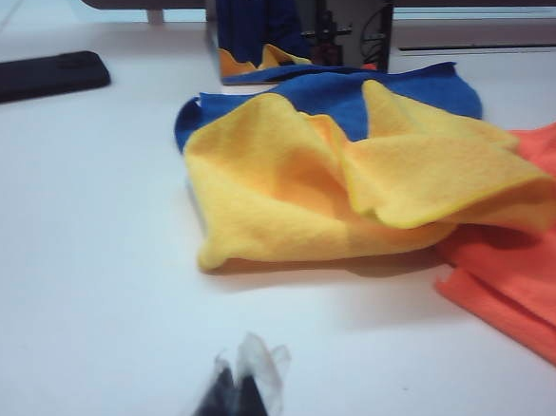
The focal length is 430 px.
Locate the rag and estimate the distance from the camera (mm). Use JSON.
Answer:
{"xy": [345, 185], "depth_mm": 274}

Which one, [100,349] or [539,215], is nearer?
[100,349]

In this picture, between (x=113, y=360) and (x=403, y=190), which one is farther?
(x=403, y=190)

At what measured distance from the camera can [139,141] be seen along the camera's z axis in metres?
0.377

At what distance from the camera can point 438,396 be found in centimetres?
20.8

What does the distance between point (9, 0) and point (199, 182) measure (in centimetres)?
59.2

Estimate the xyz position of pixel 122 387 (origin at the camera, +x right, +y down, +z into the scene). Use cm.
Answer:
(-7.5, 8.6, 20.7)

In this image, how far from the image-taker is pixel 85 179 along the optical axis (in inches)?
13.05

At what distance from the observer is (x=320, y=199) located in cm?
29.1

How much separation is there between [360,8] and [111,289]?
1.320 ft

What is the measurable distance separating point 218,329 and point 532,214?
19.7 centimetres

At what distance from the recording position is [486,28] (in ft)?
2.224

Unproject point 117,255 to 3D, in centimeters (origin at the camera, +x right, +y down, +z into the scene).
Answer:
(-10.2, 3.0, 27.3)

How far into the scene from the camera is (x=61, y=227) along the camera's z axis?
0.290 meters

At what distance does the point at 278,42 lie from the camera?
0.489 m

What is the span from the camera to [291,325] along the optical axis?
0.237 m

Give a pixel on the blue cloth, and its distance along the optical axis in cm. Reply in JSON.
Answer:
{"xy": [345, 94], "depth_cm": 44.6}

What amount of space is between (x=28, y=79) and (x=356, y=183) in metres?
0.363

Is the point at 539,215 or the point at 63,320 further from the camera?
the point at 539,215
